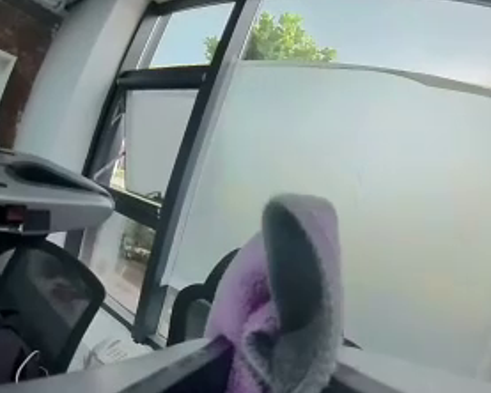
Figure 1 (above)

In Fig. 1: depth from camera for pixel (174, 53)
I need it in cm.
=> roughly 178.3 cm
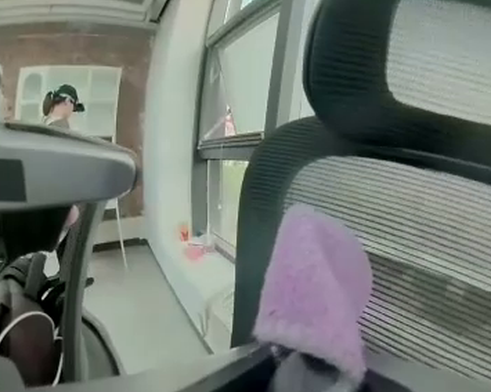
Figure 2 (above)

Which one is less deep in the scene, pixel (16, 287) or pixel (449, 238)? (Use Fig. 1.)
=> pixel (16, 287)
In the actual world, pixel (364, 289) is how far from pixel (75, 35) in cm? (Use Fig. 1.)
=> roughly 270.2 cm
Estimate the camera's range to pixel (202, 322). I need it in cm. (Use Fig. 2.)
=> roughly 89.3 cm
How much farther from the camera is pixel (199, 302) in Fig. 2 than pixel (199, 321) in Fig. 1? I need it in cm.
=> 24.5 cm
